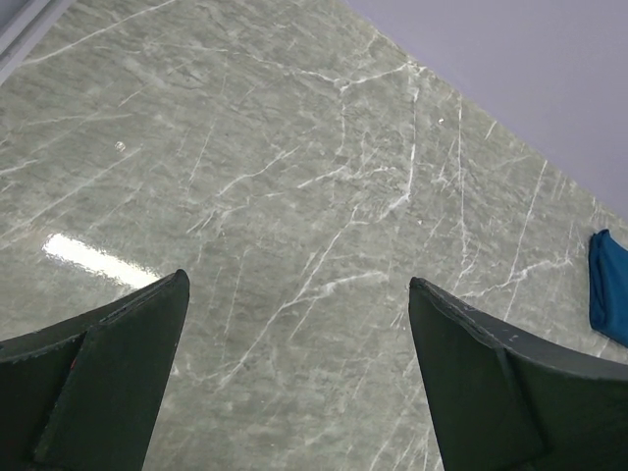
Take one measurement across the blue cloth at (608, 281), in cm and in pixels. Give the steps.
Real size ≈ 20.9 cm
Opposite edges: (608, 230), (608, 336)
Size in pixels = 336 − 230 = 106 px
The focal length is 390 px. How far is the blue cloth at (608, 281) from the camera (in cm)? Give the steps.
Distance from the camera = focal length × real size / size in pixels = 390 × 20.9 / 106 = 76.9 cm
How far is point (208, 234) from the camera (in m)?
0.42
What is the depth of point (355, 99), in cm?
56.6
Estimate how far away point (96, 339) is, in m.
0.09
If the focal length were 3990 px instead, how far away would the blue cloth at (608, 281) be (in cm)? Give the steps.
Distance from the camera = focal length × real size / size in pixels = 3990 × 20.9 / 106 = 786.7 cm
